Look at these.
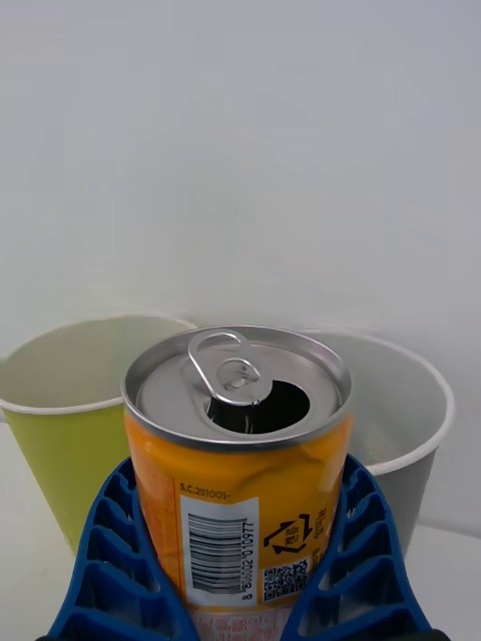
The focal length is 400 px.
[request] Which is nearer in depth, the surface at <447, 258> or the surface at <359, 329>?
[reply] The surface at <447, 258> sits closer.
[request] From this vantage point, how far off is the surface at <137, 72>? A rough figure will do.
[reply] That's 382 mm.
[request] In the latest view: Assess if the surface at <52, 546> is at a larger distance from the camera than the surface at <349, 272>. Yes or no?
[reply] yes
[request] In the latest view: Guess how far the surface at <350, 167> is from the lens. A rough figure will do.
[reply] 339 mm, roughly.
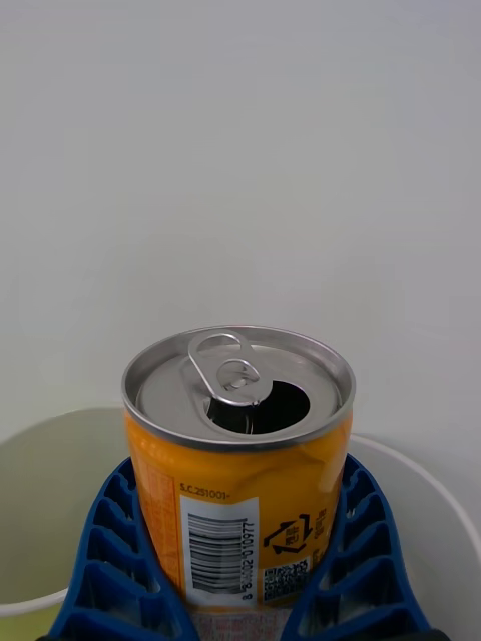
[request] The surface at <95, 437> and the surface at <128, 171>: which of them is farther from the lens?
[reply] Probably the surface at <95, 437>.
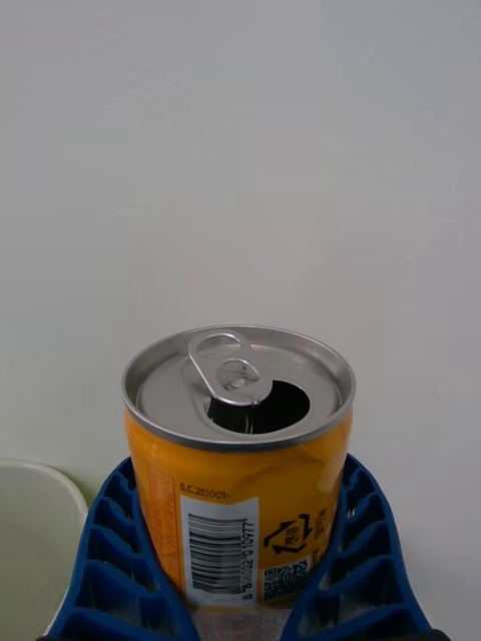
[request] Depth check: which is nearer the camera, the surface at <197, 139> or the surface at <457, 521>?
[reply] I'd say the surface at <197, 139>.
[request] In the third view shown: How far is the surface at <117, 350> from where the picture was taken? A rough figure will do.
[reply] Somewhere near 247 mm.
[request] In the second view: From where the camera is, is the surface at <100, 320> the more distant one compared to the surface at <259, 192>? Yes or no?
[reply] yes
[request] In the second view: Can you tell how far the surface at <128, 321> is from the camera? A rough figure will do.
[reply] Close to 356 mm.
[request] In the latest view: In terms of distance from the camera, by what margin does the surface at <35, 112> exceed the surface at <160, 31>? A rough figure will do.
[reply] Roughly 29 mm.
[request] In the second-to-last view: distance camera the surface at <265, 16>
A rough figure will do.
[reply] 238 mm.
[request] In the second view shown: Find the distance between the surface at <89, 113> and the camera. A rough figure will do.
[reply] I'd say 294 mm.
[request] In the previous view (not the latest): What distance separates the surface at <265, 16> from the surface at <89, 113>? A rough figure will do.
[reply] The distance is about 143 mm.
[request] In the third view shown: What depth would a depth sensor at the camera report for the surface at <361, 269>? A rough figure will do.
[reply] Close to 188 mm.
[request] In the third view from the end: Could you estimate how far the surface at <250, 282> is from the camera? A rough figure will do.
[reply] 414 mm, roughly.
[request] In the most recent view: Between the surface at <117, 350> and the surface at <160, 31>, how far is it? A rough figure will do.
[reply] 170 mm
